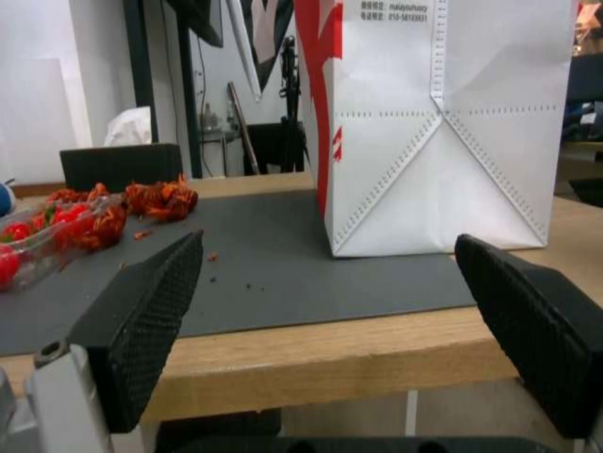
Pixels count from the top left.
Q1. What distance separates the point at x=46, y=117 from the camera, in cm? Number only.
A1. 72.4

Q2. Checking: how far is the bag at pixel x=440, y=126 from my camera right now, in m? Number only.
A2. 0.262

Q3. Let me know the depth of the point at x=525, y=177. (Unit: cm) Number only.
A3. 26.4

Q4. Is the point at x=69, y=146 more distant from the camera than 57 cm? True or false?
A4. True

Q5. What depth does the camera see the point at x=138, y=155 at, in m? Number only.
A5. 0.697

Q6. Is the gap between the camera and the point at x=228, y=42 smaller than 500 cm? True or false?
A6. True

